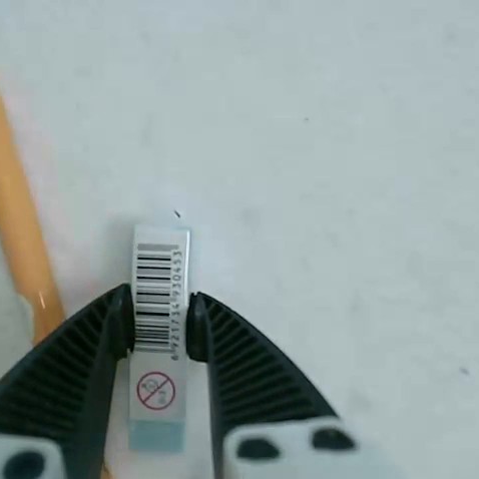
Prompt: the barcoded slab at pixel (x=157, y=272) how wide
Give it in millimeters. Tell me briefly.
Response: Best guess: 15 mm.

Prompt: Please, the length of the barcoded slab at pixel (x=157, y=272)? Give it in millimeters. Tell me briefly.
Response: About 67 mm, I think.

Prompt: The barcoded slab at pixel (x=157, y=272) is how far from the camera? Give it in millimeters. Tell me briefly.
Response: 135 mm, roughly.

